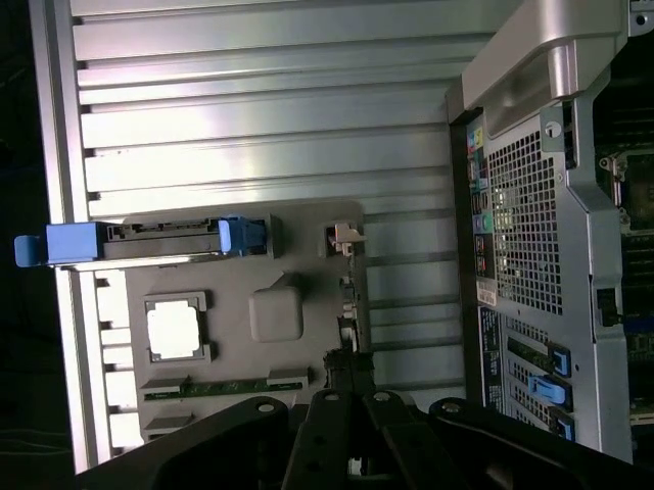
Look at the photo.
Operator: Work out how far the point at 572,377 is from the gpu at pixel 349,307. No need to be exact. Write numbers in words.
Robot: fourteen centimetres
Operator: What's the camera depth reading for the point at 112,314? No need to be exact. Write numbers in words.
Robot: thirty-seven centimetres
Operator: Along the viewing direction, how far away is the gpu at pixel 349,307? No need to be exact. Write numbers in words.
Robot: twenty-nine centimetres
